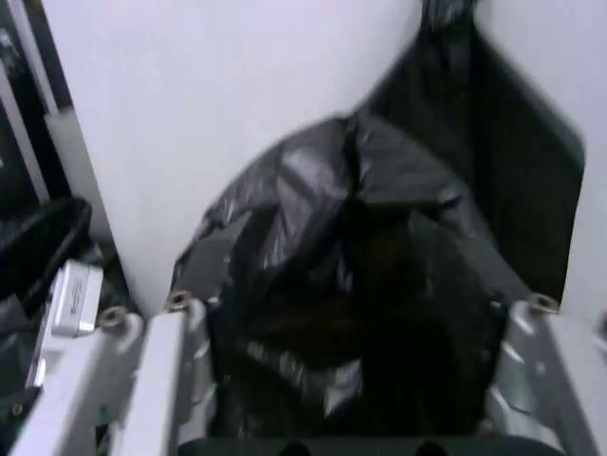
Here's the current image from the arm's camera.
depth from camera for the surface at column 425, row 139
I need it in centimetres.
Maybe 39 centimetres.

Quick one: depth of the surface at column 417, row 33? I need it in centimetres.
Close to 38 centimetres.

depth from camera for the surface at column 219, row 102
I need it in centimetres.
Maybe 54 centimetres.

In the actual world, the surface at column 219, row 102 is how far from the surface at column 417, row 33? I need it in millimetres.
I'd say 333 millimetres.

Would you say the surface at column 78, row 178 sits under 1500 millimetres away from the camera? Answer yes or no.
yes

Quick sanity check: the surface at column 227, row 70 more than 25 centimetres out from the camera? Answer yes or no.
yes

